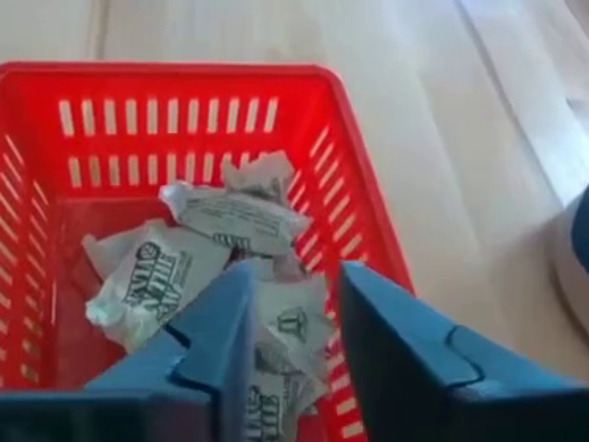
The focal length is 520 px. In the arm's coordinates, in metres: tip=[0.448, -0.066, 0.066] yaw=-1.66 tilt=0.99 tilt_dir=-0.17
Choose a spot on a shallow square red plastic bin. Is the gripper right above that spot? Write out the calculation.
Shallow square red plastic bin: pixel (94, 132)
Spot straight below the gripper: (273, 362)
Gap right in the picture ≈ -0.062 m
Gap up in the picture ≈ 0.073 m
Picture right, in the arm's axes = (cos(yaw), sin(yaw)) = (cos(-1.66), sin(-1.66)) = (-0.089, -0.996)
Picture up, in the arm's axes = (-sin(yaw), cos(yaw)) = (0.996, -0.089)
Move = gap right × picture right + gap up × picture up = -0.062 × (-0.089, -0.996) + 0.073 × (0.996, -0.089) = (0.078, 0.055) m
New position = tip + move = (0.448, -0.066) + (0.078, 0.055) = (0.526, -0.011) m
Length of the move = √(0.078² + 0.055²) = 0.095 m
Lined up (within 0.02 m)? 0.095 ≥ 0.02, so no
